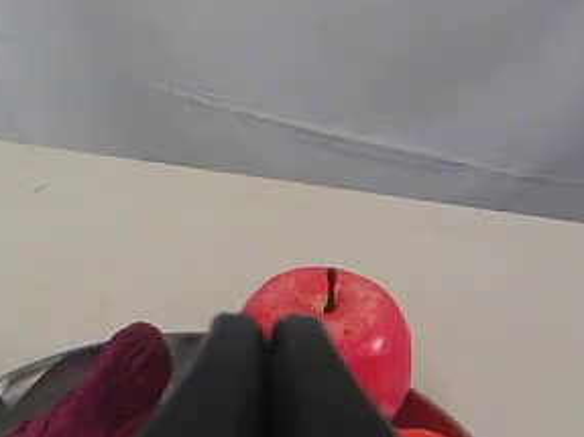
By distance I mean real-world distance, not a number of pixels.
The segment joining point x=552, y=57 and point x=165, y=259 has a length of 55.6 cm.
Of point x=167, y=332 and point x=401, y=116, the one with the larger depth is point x=401, y=116.
The distance of point x=82, y=322 from point x=147, y=57 is about 62.6 cm.
Point x=401, y=116 and point x=167, y=332 sit about 59.8 cm from each other.
From where the picture was taken, point x=82, y=322 is about 55.9 cm away.
The scene depth at point x=147, y=57 is 113.4 cm.
